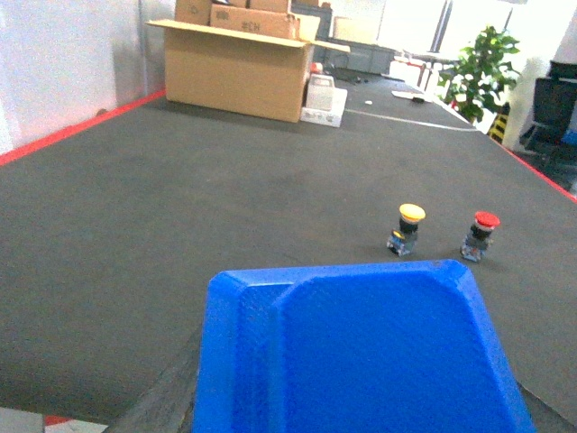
distance the surface at (139, 168) to the surface at (140, 363) (inches):
19.8
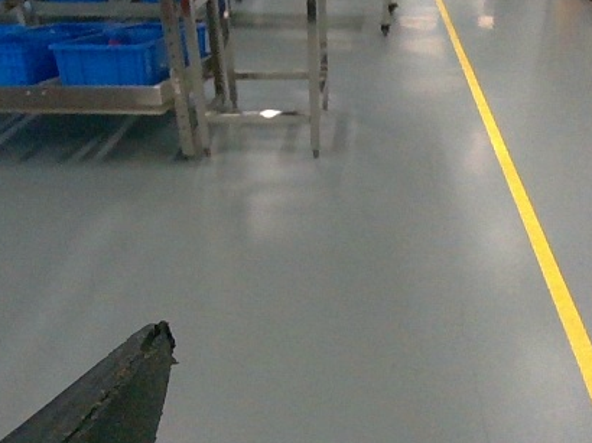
distance the surface at (503, 420) to the surface at (484, 391) (inches):
3.4
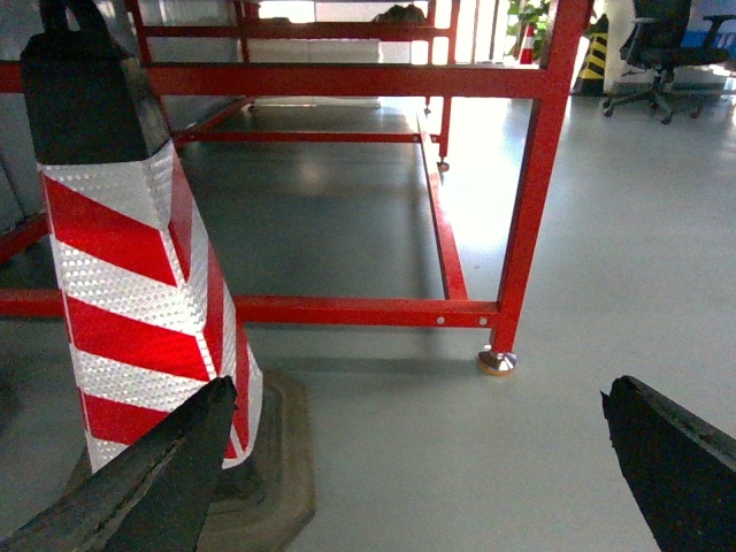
distance the red-and-white striped cone at (139, 288) to the surface at (79, 60) (inches):
8.8
